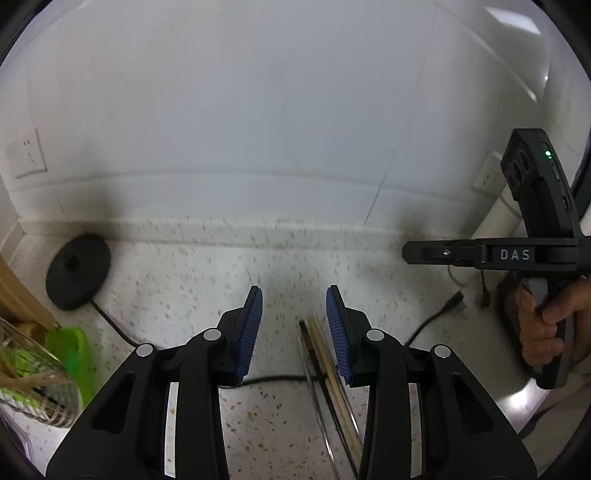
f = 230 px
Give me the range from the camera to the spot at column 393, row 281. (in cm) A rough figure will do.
I'd estimate 37 centimetres.
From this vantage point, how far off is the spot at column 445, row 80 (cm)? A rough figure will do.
I'd estimate 20 centimetres.
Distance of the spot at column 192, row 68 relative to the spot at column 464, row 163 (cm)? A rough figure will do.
I'd say 43 centimetres.
